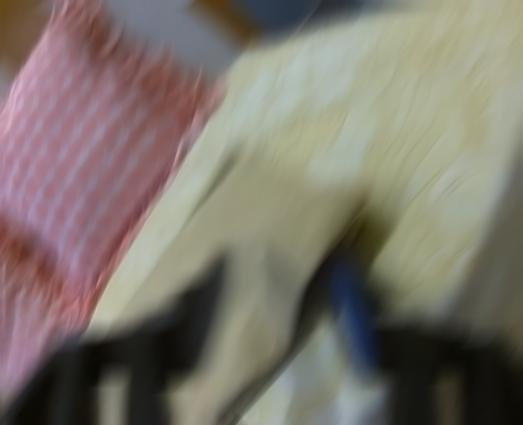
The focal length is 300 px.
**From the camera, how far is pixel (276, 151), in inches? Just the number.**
8.8

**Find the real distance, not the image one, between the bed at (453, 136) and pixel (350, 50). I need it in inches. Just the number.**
5.4

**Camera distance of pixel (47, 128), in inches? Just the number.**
15.2

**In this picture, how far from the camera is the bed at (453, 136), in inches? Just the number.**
4.4

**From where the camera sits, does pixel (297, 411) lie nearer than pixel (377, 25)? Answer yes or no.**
yes

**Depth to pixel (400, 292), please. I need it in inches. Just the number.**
4.1

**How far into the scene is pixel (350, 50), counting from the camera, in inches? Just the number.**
8.3

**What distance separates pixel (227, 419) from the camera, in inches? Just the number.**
5.2

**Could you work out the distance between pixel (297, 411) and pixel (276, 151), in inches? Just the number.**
6.9

